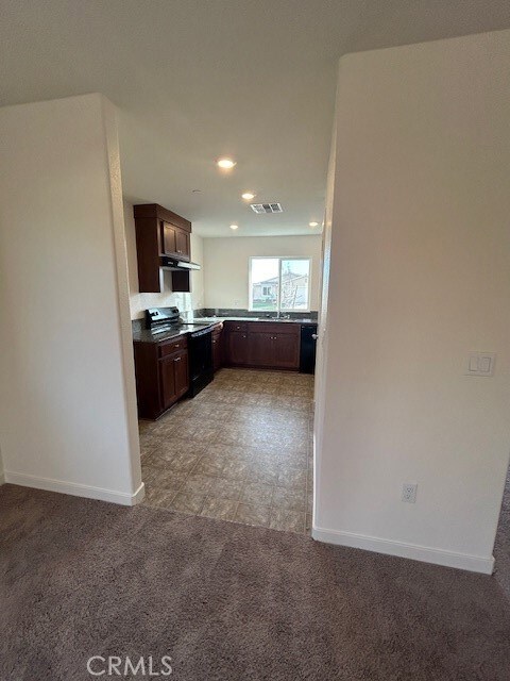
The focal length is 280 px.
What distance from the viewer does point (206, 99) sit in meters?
1.59

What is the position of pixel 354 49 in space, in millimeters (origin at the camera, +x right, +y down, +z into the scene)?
(445, -1302, 1261)

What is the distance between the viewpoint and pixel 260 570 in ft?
4.98

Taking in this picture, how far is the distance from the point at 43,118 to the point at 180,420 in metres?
2.77

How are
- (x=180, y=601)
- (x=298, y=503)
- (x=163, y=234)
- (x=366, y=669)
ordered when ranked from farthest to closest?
(x=163, y=234) > (x=298, y=503) > (x=180, y=601) > (x=366, y=669)

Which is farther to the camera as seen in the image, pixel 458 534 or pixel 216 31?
pixel 458 534

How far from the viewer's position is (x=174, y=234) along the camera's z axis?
3959 mm

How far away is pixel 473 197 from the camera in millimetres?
1271

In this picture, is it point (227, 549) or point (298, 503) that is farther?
point (298, 503)

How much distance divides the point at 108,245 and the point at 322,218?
130 inches

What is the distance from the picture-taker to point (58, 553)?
161cm

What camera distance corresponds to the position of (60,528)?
70.1 inches

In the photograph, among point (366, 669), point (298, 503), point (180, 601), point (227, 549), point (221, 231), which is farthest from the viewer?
point (221, 231)

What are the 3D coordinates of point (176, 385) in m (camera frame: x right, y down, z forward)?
(-0.98, 0.57, 3.54)

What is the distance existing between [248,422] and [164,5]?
10.2ft

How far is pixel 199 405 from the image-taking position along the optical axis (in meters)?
3.68

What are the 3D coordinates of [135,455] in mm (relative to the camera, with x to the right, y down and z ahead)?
(-845, 815, 1989)

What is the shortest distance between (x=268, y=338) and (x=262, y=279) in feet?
4.37

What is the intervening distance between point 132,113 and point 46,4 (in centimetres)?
67

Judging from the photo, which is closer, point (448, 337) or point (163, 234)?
point (448, 337)

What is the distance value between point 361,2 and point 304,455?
2809 mm

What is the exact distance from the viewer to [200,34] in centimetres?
117

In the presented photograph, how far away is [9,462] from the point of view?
2.17 meters
